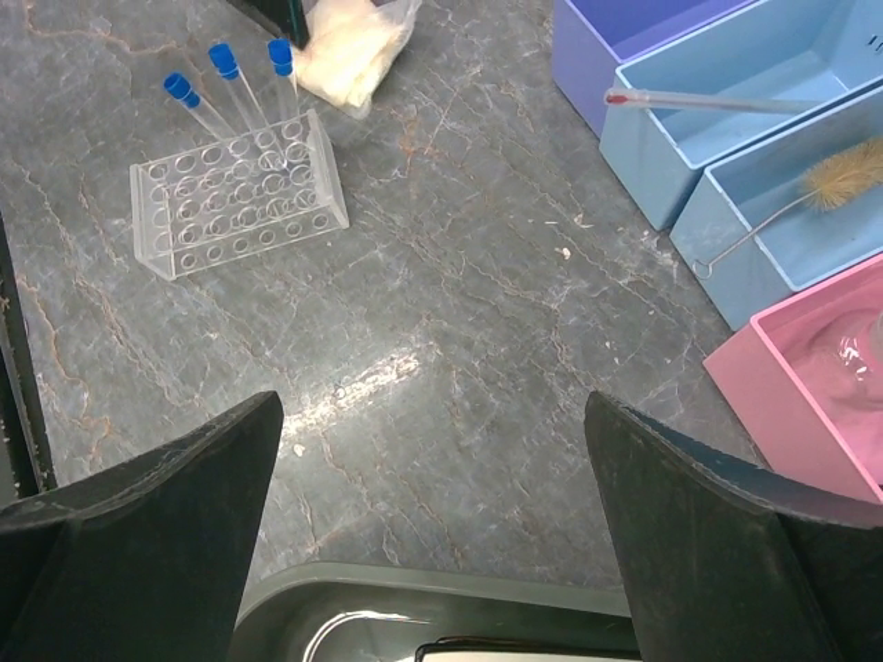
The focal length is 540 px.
After exchanging the two side halves of this picture, would the right half contain the part of the pink bin at pixel 789,426?

no

If the robot's leftward approach in the camera view was meant to end in line with the blue cap at pixel 175,83, which error did it make, stopped short or overshot?

stopped short

Say someone nudges the blue cap at pixel 175,83 straight toward the middle of the picture. Would it slide right or left?

right

